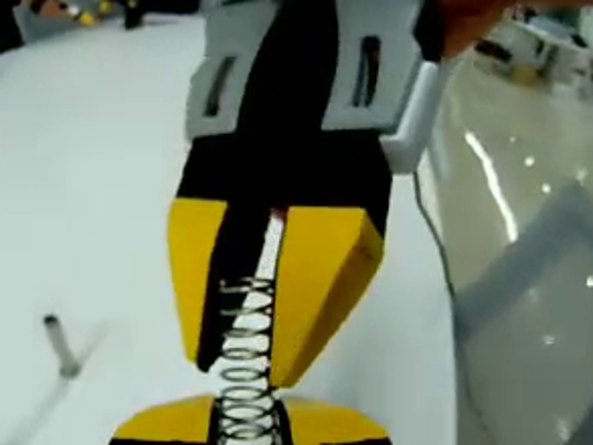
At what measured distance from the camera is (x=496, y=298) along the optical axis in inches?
13.84

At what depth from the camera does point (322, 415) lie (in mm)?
96

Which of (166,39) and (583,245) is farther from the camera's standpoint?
(166,39)

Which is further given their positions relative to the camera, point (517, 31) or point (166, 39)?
point (517, 31)

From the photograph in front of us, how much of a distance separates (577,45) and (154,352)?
256.89 inches

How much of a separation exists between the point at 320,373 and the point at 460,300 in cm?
15.8

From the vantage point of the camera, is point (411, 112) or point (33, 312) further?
point (33, 312)

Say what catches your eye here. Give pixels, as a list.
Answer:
- spring (249, 357)

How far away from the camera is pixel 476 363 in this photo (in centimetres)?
33.2

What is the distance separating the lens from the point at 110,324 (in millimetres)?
312

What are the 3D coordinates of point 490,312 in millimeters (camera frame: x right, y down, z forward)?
(175, 81, 352)

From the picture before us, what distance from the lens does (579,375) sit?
0.846 ft

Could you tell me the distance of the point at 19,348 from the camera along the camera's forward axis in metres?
0.271

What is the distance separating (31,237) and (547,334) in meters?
0.485

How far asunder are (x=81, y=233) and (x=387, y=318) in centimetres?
30.6

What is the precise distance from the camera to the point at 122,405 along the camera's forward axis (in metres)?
0.256

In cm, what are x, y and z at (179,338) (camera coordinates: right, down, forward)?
(-8.8, 9.1, 31.4)

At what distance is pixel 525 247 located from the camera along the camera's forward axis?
0.337m
